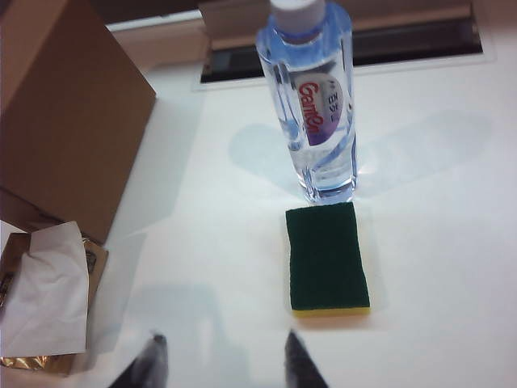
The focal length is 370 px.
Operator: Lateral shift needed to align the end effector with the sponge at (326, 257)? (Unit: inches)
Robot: right by 2.5 in
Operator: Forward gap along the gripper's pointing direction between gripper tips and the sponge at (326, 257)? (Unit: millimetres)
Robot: ~201 mm
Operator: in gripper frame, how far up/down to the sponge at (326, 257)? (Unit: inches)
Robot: down by 5.9 in
